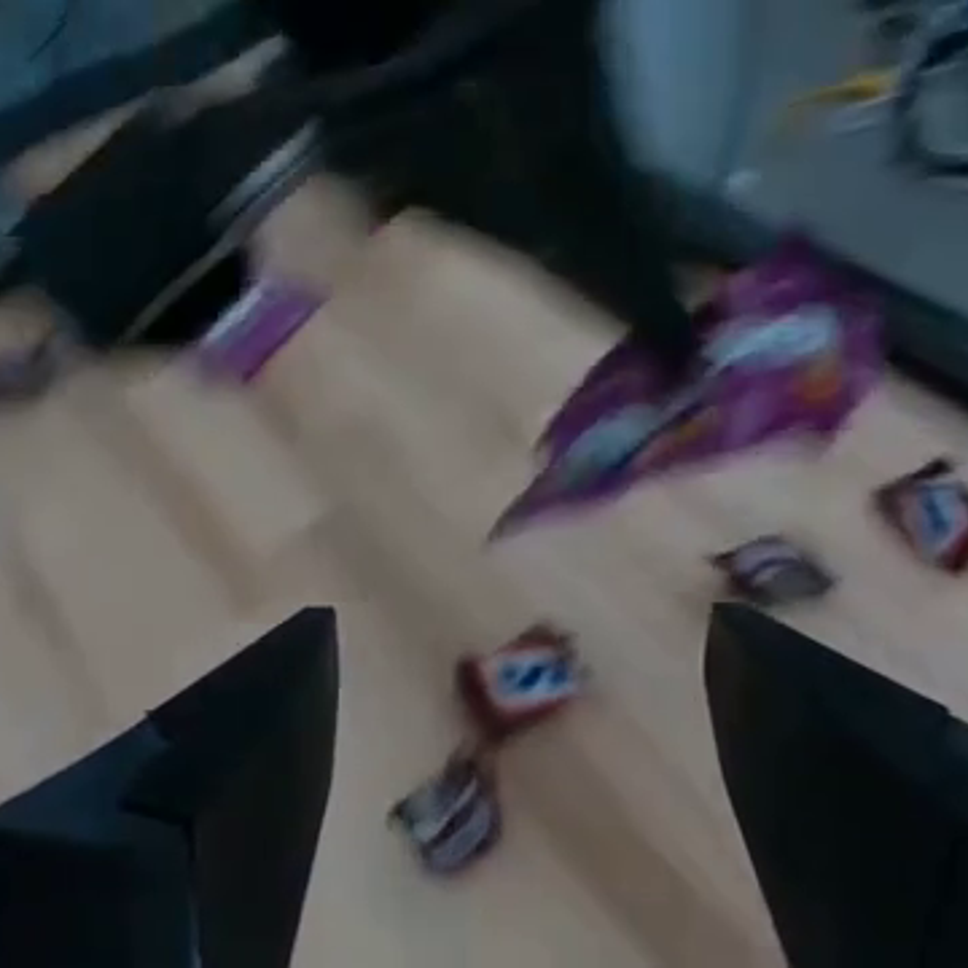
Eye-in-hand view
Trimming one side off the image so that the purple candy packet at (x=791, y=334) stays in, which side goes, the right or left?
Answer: left
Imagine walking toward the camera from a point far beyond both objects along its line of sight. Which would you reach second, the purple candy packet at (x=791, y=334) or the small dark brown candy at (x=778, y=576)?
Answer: the purple candy packet
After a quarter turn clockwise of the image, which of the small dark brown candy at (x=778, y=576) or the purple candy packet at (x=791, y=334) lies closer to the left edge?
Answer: the small dark brown candy
